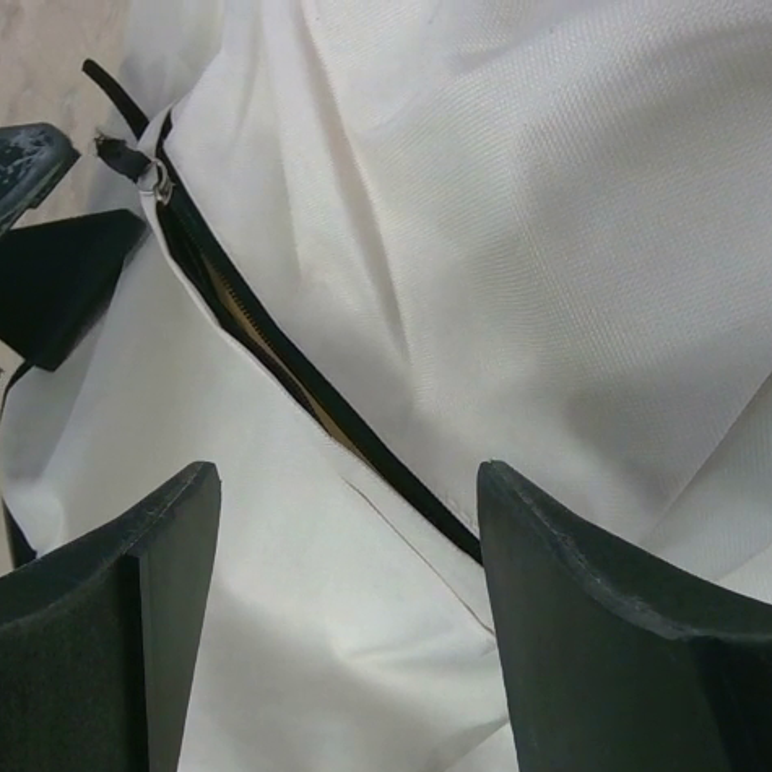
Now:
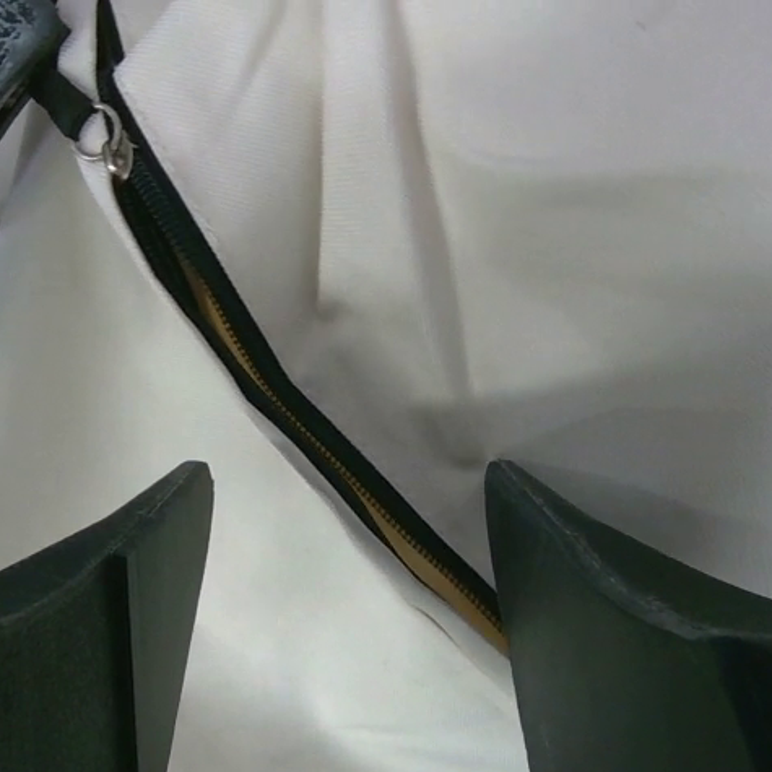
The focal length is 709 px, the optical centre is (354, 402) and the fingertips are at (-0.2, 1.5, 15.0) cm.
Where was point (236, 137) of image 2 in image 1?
[233, 171]
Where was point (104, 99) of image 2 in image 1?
[158, 158]
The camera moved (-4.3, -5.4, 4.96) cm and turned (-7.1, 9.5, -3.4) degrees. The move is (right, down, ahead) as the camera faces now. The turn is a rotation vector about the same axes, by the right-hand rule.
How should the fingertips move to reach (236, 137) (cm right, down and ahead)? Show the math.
Same point in image 1: (233, 171)
Lens distortion: small
Corrected for the turn = (233, 171) rotated by (7.1, -9.5, 3.4) degrees = (116, 45)
Parallax in x = 116 - 236 = -120 px
Pixels from centre = 116 - 354 = -238 px
Depth = (focal length * move right - pixels from centre * move ahead) / parallax = (709 * (-4.3) - (-238) * 4.96) / (-120) = (-3048.7 - (-1180.48)) / (-120) = -1868.22 / (-120) = 15.6 cm
Right of the camera = (x - centre x) * depth / focal length = (236 - 354) * 15.6 / 709 = -2.6 cm
Down from the camera = (y - centre y) * depth / focal length = (137 - 402) * 15.6 / 709 = -5.8 cm
Offset = (right, down, depth) - fingertips = (-2.6, -5.8, 15.6) - (-0.2, 1.5, 15.0) = (-2.4, -7.3, 0.6) cm
Would closing now pinch that exact spot? no
